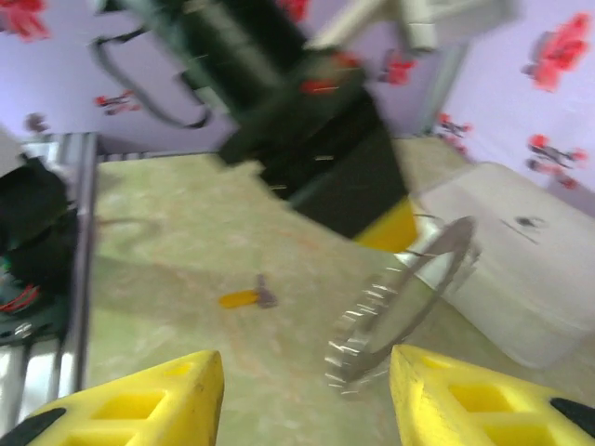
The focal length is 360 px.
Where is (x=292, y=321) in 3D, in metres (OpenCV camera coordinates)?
(-0.009, 0.117, 0.434)

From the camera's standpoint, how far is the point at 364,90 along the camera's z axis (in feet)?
0.434

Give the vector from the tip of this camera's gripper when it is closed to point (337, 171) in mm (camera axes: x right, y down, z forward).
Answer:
(15, -60, 67)

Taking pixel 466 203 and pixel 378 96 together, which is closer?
pixel 466 203

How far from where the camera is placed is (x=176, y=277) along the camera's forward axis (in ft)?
1.499

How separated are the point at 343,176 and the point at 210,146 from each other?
64.6 centimetres

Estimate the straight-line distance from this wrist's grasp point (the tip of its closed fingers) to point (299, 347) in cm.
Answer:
33.4

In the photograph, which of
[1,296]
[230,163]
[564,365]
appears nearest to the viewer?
[230,163]

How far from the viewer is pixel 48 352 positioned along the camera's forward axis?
0.369 metres

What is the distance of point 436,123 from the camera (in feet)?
2.896

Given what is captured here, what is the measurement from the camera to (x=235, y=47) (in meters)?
0.150

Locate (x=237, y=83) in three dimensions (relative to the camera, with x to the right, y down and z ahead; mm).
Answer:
(-27, -60, 153)

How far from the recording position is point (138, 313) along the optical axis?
0.413 m

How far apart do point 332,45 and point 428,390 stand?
121mm

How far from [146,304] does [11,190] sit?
17.9cm

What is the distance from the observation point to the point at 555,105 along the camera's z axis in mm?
612

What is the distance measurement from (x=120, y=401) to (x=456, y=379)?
6.7 cm

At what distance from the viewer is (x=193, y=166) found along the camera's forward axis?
2.059 feet

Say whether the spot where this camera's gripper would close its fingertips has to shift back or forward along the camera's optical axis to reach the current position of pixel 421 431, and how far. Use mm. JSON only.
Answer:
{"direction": "back", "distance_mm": 21}

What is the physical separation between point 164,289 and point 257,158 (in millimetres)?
338

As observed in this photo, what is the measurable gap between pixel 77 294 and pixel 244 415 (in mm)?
241

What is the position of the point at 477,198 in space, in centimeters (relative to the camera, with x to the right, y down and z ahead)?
(25.0, -3.6, 50.7)

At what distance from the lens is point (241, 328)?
418mm

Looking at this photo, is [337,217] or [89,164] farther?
[89,164]

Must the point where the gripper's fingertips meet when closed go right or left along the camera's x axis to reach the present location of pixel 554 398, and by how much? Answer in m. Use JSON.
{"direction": "right", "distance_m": 0.044}

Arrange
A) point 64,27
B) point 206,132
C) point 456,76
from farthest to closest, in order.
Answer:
1. point 456,76
2. point 206,132
3. point 64,27

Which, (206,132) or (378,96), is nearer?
(206,132)
